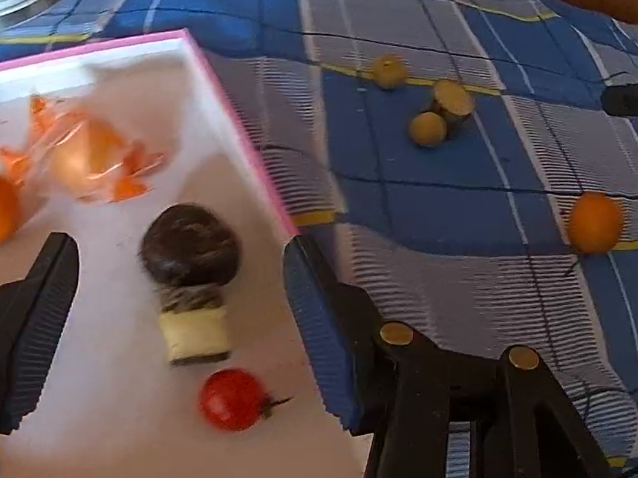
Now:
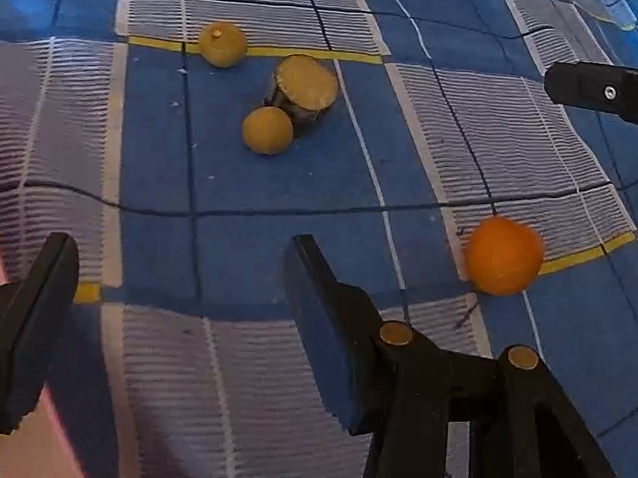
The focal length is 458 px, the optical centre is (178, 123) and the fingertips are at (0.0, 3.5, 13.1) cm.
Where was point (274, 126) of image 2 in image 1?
[432, 126]
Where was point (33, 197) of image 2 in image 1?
[277, 156]
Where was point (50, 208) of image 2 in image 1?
[290, 164]
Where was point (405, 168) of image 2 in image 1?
[521, 165]
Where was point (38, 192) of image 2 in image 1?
[281, 154]
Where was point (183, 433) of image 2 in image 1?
[401, 315]
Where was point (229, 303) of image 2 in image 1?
[412, 240]
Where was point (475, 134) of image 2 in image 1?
[570, 148]
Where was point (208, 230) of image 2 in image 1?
[392, 192]
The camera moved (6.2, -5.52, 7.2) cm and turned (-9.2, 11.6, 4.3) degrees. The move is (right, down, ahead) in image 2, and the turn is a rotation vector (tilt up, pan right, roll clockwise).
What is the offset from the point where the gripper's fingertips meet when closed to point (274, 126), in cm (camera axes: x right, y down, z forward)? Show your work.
Same point in image 1: (432, 126)
Lens distortion: large, but it mostly cancels out here
Corrected for the turn = (432, 126) rotated by (9.2, -11.6, -4.3) degrees = (321, 40)
Shift in y = 40 - 126 = -86 px
Pixels from centre = 40 - 123 = -83 px
Depth = (focal length * move down - pixels from centre * move ahead) / shift = (458 * (-5.52) - (-83) * 7.2) / (-86) = (-2528.16 - (-597.6)) / (-86) = -1930.56 / (-86) = 22.4 cm
Right of the camera = (x - centre x) * depth / focal length = (274 - 178) * 22.4 / 458 = 4.7 cm
Down from the camera = (y - centre y) * depth / focal length = (126 - 123) * 22.4 / 458 = 0.1 cm
Offset = (right, down, depth) - fingertips = (4.7, 0.1, 22.4) - (0.0, 3.5, 13.1) = (4.7, -3.4, 9.3) cm
If I closed now, would that point be between the fingertips? no
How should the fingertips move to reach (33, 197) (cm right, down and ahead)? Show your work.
Same point in image 1: (277, 156)
Lens distortion: small
Corrected for the turn = (277, 156) rotated by (9.2, -11.6, -4.3) degrees = (182, 78)
Shift in x = 182 - 33 = 149 px
Pixels from centre = 182 - 178 = 4 px
Depth = (focal length * move right - pixels from centre * move ahead) / shift = (458 * 6.2 - 4 * 7.2) / 149 = (2839.6 - 28.8) / 149 = 2810.8 / 149 = 18.9 cm
Right of the camera ≈ -6.3 cm
Down from the camera ≈ 3.2 cm
Offset = (right, down, depth) - fingertips = (-6.3, 3.2, 18.9) - (0.0, 3.5, 13.1) = (-6.3, -0.3, 5.8) cm
If I closed now, would that point be between the fingertips? no
